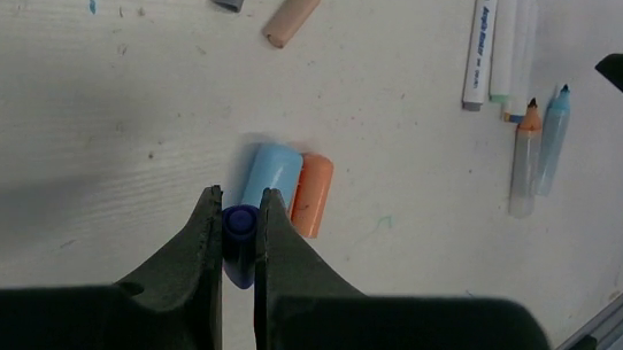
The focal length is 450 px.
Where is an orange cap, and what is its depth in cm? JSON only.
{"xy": [310, 194], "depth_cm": 21.9}
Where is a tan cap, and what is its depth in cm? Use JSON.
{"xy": [291, 17], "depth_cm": 20.8}
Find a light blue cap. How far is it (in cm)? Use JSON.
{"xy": [268, 176], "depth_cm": 20.5}
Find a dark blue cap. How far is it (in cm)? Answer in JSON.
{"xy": [239, 230], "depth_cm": 12.5}
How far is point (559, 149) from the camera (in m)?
0.399
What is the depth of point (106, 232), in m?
0.182
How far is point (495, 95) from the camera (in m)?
0.334
